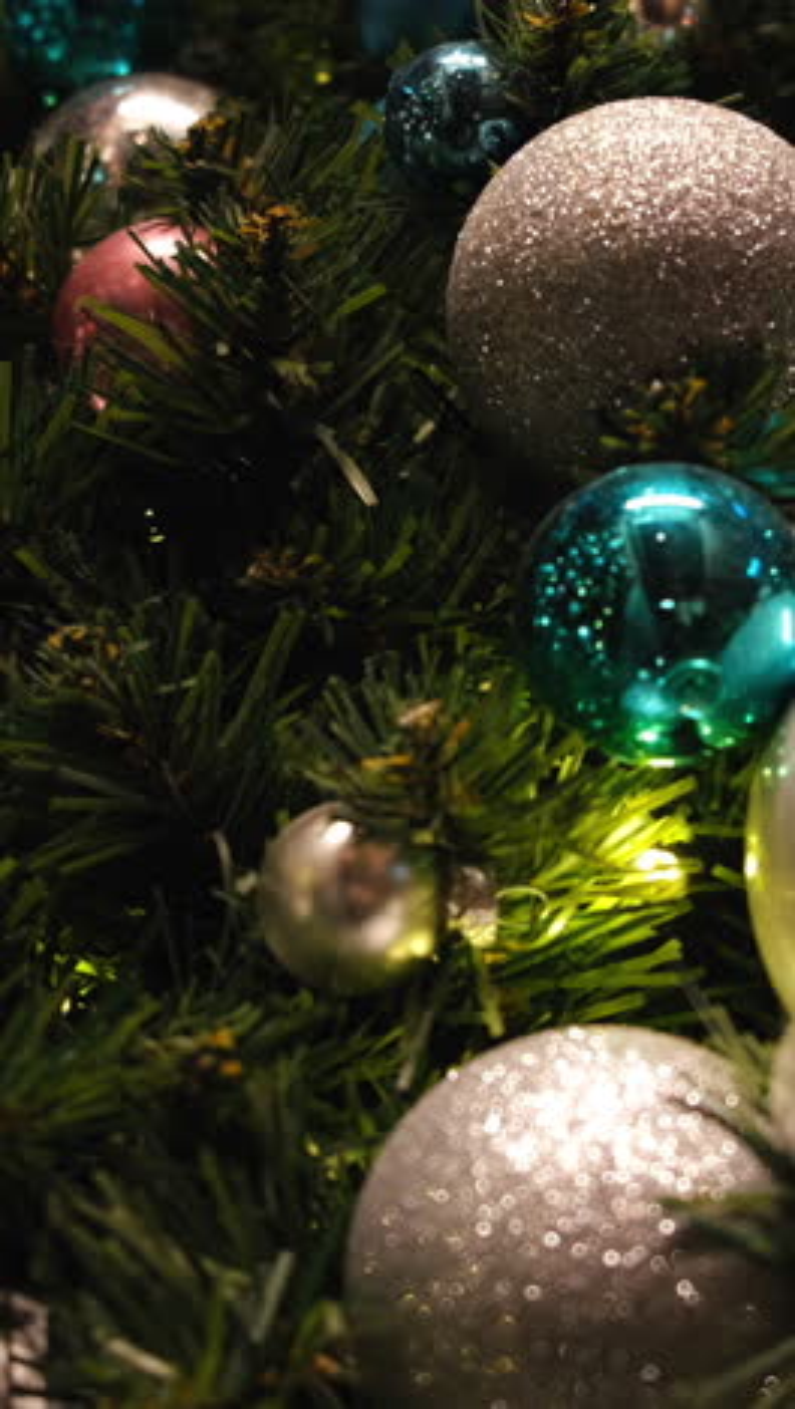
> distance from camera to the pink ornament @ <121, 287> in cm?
~62.6 cm
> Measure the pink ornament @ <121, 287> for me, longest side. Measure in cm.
~4.8 cm
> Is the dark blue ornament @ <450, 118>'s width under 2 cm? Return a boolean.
False
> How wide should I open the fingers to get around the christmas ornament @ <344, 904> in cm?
~3.9 cm
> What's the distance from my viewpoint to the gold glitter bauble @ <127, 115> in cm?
~75.2 cm
